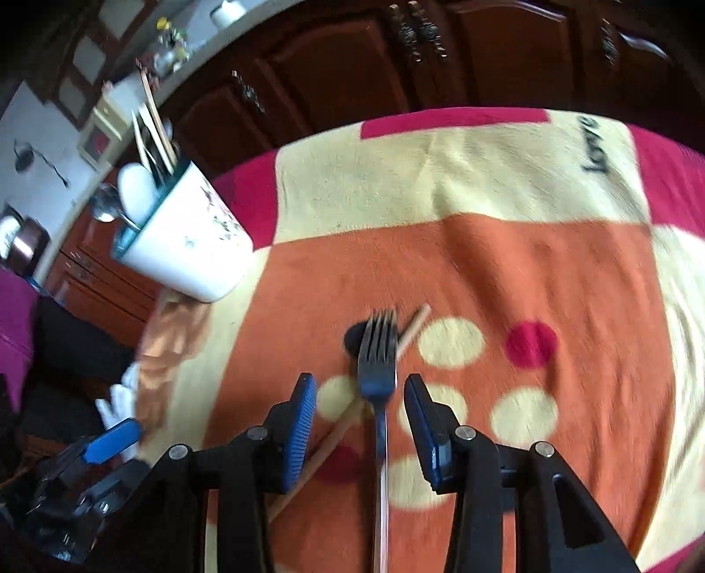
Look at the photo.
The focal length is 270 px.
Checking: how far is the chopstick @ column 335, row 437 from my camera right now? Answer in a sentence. I'd estimate 15.3 centimetres.
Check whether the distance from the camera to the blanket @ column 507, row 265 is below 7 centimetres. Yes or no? no
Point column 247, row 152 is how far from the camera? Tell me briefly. Close to 67.6 centimetres.
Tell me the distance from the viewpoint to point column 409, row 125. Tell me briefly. Estimated at 18.4 centimetres.
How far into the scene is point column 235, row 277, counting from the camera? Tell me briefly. Depth: 25.4 centimetres.
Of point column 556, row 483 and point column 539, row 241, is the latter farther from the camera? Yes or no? yes
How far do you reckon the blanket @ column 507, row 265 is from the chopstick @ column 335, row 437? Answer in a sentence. The distance is about 15.3 centimetres.
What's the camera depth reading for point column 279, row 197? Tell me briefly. Looks like 25.1 centimetres.
